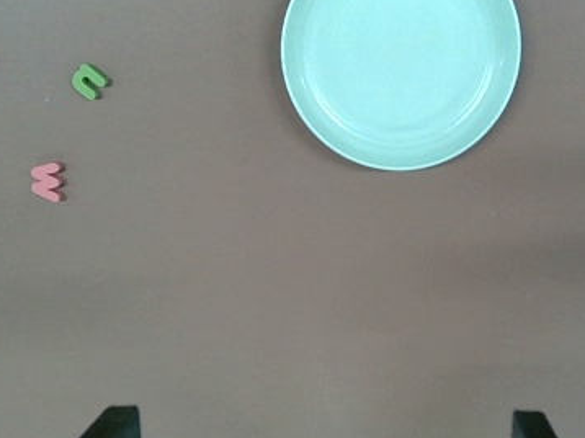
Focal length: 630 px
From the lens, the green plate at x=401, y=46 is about 0.525 m away.
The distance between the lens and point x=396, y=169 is 0.541 m.
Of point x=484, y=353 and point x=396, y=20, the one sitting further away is point x=484, y=353.
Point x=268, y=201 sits 0.585 m from the camera.
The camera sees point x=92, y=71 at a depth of 0.555 m.
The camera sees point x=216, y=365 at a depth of 0.643 m.
